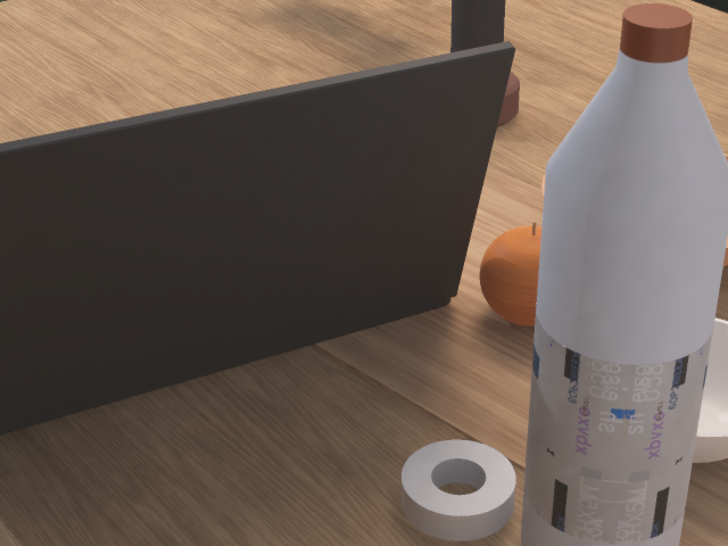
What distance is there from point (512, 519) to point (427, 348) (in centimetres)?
17.2

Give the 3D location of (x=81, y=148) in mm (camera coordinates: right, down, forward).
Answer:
(-147, -65, 674)

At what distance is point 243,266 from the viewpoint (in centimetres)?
79.8

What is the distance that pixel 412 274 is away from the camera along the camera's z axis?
882 millimetres

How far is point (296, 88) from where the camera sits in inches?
28.14

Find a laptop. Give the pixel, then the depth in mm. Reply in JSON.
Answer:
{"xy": [199, 238], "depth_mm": 762}

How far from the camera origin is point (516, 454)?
787 mm

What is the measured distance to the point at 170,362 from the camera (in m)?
0.834

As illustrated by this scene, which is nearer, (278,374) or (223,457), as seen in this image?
(223,457)

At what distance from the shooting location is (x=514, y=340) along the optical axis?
2.919 ft

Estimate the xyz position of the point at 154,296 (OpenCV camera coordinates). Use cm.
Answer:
(-12.6, 1.4, 78.2)

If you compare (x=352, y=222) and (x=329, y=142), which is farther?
(x=352, y=222)

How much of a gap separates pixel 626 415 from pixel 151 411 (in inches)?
13.40

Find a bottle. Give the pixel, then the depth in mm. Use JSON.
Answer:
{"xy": [626, 299], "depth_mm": 585}

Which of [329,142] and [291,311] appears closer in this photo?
[329,142]

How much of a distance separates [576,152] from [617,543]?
0.214m

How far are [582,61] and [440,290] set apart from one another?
0.490m

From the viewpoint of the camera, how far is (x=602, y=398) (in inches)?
24.30

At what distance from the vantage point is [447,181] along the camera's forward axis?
2.709 ft
